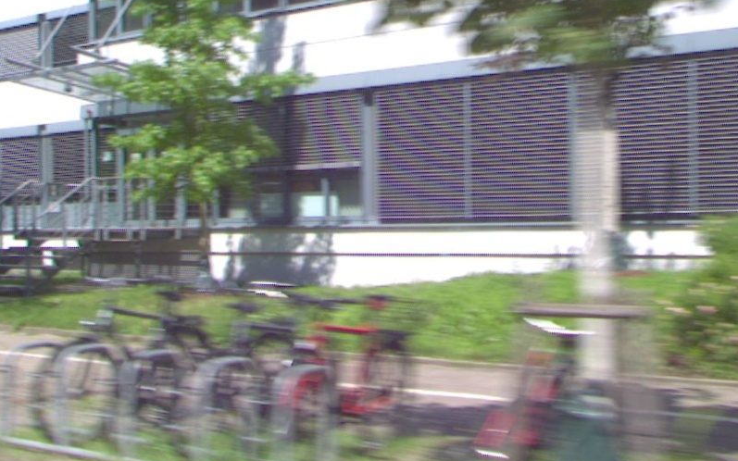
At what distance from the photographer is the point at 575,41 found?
446cm

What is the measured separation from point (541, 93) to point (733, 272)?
7543mm

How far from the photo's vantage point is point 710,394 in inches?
298

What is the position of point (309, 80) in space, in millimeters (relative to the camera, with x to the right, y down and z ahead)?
(-1067, -2657, 16651)

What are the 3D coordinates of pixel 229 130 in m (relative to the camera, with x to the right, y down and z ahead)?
(-2.55, -1.76, 16.81)

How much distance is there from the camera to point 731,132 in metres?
14.2

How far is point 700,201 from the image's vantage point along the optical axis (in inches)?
562

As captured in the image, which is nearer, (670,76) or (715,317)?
(715,317)

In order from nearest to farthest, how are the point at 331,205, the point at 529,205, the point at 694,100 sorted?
the point at 694,100 < the point at 529,205 < the point at 331,205

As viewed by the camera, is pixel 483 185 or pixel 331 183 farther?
pixel 331 183

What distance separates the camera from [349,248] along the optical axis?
18.1 metres

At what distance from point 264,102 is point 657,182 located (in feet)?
22.5

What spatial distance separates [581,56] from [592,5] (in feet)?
0.92

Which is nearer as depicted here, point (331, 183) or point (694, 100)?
point (694, 100)

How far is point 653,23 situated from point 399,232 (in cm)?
1301

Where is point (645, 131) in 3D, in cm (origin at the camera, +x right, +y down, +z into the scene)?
(463, -158, 1499)

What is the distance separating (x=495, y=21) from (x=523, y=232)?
1121 centimetres

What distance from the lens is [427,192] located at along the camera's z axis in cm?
1715

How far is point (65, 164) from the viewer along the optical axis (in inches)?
1016

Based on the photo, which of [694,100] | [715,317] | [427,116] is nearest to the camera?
[715,317]

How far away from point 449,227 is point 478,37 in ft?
37.7

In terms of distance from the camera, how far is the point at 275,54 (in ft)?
62.0

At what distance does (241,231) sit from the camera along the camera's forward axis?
19.6m
